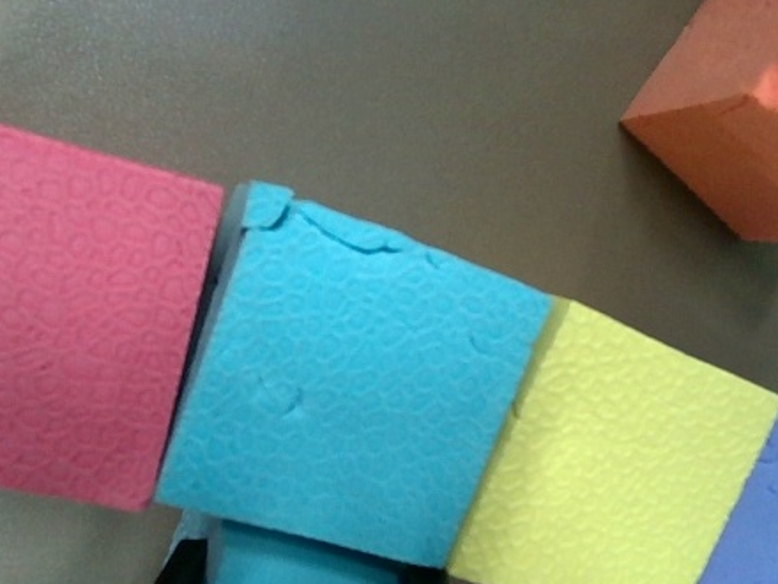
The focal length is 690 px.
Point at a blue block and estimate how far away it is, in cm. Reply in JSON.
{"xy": [354, 377], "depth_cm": 12.4}
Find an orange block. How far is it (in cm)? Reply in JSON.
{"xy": [775, 105], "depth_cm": 14.7}
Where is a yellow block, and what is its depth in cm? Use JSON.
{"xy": [630, 445], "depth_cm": 13.8}
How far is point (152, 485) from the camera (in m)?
0.121
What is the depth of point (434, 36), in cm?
17.6
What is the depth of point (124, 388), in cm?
11.7
